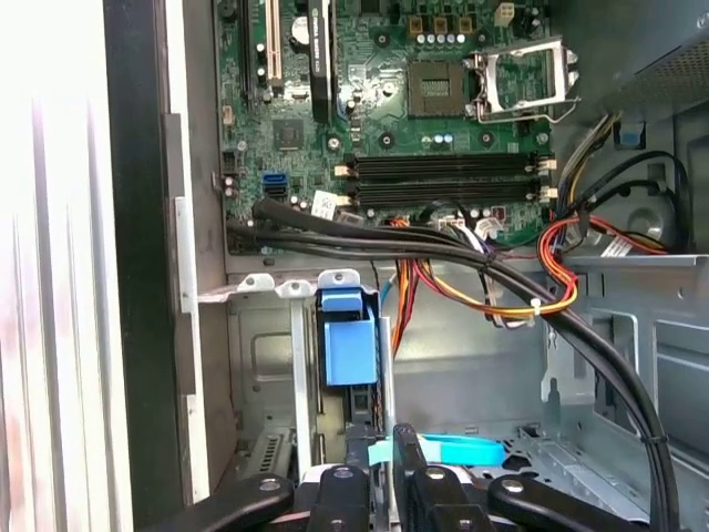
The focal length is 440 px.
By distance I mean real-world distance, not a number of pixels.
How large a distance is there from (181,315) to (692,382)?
29.4cm

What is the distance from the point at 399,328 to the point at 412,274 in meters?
0.035

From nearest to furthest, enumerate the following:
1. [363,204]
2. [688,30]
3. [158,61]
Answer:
[158,61]
[688,30]
[363,204]

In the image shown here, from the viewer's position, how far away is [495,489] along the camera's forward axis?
0.344 feet

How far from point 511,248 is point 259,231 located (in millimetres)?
183

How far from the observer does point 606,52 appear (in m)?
0.272

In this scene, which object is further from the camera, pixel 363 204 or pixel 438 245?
pixel 363 204

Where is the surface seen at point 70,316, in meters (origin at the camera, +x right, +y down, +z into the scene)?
(-0.214, 0.034, 0.326)

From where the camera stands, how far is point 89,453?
0.330 meters

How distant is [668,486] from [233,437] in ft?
0.833

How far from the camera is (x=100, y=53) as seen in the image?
1.066ft

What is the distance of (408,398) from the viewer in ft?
1.133

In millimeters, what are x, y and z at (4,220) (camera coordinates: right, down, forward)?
(-260, -38, 322)

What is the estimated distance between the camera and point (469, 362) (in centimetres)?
34.8

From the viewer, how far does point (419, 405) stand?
1.134 ft

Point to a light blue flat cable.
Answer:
[454,450]

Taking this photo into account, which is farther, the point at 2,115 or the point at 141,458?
the point at 2,115

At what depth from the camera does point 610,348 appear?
231 mm
